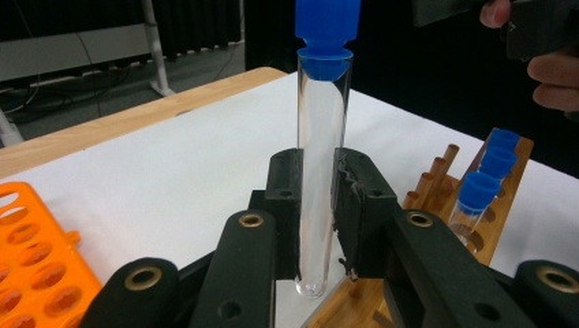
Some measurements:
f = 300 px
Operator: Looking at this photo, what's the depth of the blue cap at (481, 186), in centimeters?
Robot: The distance from the camera to the blue cap at (481, 186) is 15.0 centimeters.
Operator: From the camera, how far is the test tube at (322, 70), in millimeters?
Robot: From the lens, the test tube at (322, 70) is about 64 millimeters away.
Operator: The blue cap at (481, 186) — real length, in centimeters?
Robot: Along its longest axis, the blue cap at (481, 186) measures 2.2 centimeters.
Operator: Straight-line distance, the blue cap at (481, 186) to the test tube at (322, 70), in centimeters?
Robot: The real-world distance between the blue cap at (481, 186) and the test tube at (322, 70) is approximately 12.8 centimeters.
